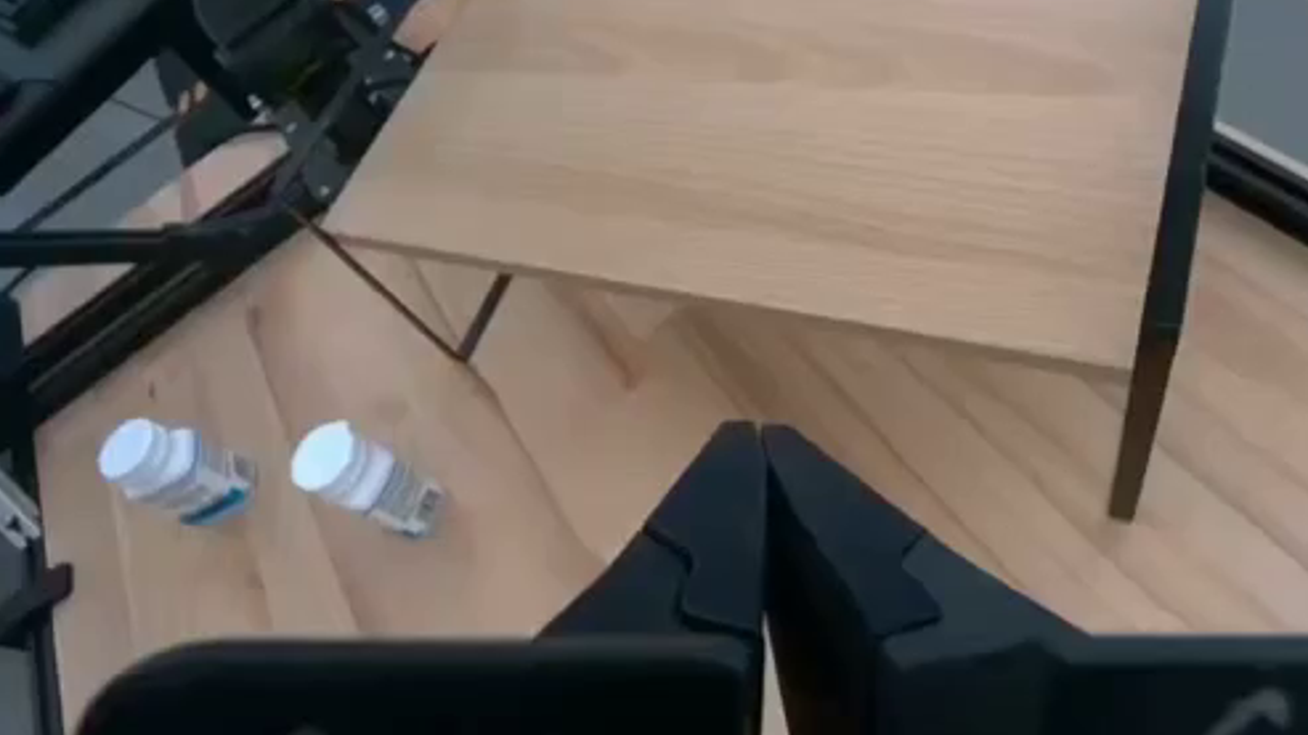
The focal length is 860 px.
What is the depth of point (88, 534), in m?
0.607
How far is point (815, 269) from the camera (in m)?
0.342
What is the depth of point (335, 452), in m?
0.459
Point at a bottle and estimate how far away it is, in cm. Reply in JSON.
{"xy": [173, 473], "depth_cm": 52.3}
